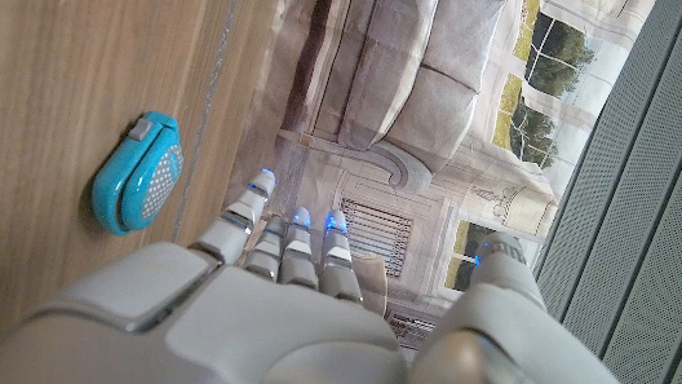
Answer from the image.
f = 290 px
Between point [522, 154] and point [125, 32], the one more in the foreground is point [125, 32].
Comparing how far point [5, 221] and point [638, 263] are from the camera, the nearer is point [5, 221].
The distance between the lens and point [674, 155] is 123.7 cm.
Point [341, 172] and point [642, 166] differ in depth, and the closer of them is point [341, 172].
